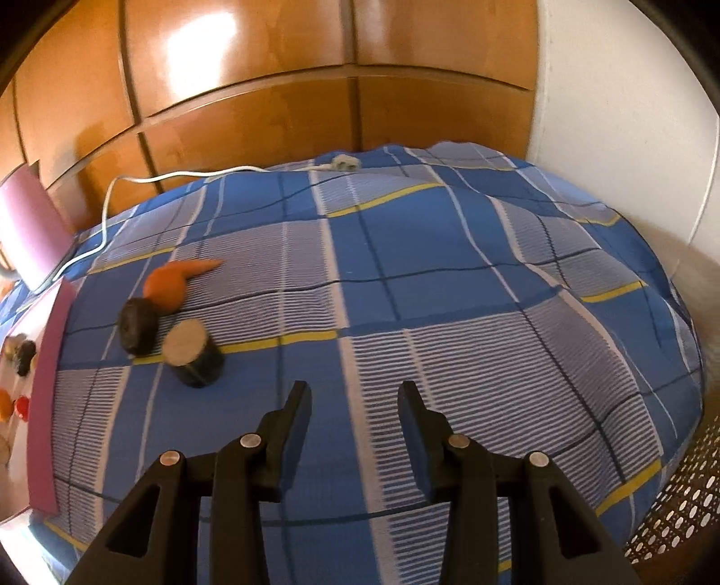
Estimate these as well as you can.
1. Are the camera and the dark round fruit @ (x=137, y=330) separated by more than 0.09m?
yes
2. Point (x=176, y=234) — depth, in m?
0.286m
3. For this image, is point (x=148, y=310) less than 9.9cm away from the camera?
no
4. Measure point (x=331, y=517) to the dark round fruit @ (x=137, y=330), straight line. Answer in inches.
6.8in
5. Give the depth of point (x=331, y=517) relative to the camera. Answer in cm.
9.9cm
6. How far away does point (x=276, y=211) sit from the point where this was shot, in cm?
29.5cm
